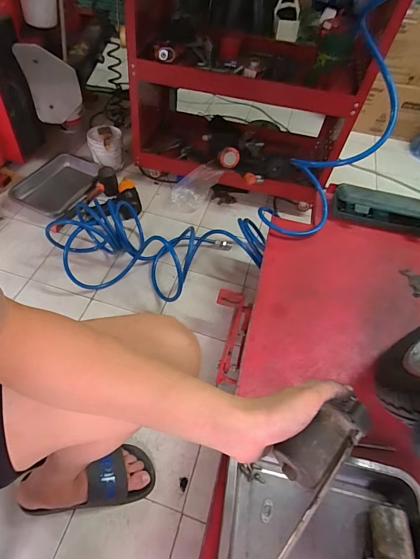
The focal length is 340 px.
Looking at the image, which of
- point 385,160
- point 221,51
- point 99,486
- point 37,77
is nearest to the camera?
point 99,486

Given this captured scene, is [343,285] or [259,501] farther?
[343,285]

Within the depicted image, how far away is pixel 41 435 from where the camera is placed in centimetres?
34.7

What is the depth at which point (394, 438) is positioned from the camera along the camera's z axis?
2.126 feet

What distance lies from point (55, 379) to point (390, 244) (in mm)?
927

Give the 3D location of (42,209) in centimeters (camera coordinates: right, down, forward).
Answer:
(-56.3, -23.2, 108.1)

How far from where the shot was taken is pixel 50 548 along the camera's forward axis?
59.2cm

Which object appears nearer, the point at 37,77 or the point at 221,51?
the point at 37,77

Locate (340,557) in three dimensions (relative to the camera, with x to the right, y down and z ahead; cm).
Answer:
(18.4, 40.4, 50.5)

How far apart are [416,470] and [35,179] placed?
141.2 centimetres

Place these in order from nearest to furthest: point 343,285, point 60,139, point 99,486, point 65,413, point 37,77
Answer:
point 65,413, point 99,486, point 343,285, point 37,77, point 60,139

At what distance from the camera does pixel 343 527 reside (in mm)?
530

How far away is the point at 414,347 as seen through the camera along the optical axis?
673 millimetres

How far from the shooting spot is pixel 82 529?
617mm

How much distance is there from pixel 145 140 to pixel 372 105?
1.032 m

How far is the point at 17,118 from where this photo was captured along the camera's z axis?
105.8cm

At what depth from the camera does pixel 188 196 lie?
1212 mm

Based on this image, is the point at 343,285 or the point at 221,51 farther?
the point at 221,51

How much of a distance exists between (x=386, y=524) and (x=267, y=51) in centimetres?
134.3

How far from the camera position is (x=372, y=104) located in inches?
64.03

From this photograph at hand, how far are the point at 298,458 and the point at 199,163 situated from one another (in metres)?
1.069

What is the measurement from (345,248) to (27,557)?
954 mm

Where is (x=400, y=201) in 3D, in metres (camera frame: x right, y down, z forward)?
(0.505, -0.211, 0.983)
